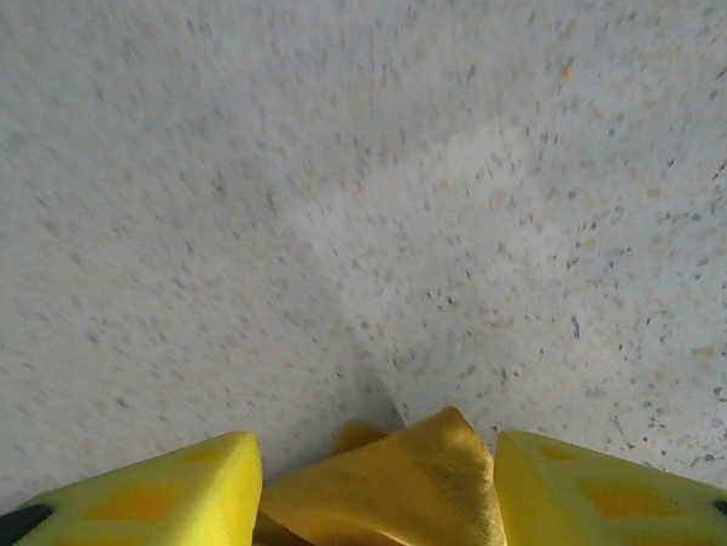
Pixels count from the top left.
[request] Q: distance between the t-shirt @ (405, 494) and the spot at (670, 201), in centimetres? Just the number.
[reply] 14.0
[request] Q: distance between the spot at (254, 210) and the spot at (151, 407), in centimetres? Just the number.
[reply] 9.6
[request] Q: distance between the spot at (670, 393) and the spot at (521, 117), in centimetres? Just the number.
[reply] 11.7
